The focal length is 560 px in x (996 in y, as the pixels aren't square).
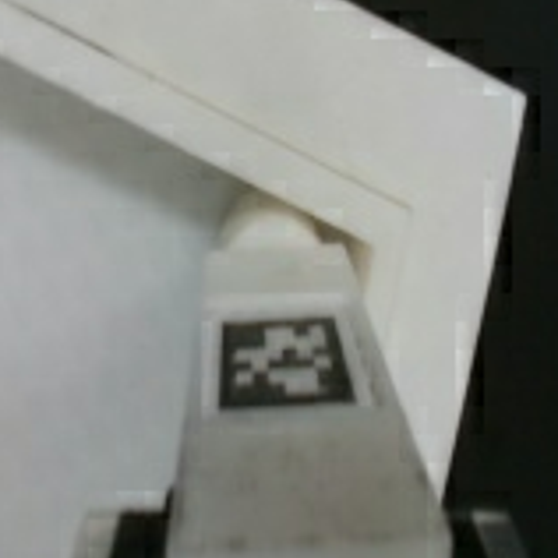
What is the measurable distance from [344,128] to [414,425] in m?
0.04

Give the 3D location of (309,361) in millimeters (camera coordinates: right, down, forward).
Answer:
(5, 7, 84)

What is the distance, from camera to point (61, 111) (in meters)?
0.15

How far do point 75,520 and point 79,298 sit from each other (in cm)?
3.9

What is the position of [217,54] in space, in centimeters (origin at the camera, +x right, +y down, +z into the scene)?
(-1.4, -2.8, 12.1)

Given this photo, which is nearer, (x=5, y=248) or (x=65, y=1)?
(x=65, y=1)

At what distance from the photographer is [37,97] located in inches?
5.78

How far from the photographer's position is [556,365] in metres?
0.17

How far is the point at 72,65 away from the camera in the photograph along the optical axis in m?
0.12

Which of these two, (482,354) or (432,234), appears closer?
(432,234)

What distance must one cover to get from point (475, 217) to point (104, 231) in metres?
0.10

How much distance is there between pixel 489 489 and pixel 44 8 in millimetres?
141

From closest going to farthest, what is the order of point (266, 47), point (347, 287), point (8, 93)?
point (347, 287)
point (266, 47)
point (8, 93)

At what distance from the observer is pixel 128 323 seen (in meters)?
0.16

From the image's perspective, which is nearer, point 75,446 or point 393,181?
point 393,181

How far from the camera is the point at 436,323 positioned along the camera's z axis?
13.2cm

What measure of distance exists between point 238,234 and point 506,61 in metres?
0.08

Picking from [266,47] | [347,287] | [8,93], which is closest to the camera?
[347,287]

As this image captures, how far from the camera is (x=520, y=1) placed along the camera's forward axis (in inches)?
5.88

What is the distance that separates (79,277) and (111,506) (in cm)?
4.0

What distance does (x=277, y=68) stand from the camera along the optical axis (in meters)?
0.12

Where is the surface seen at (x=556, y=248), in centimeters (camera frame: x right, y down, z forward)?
(7.8, -0.5, 15.9)

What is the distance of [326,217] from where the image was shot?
12.7 centimetres
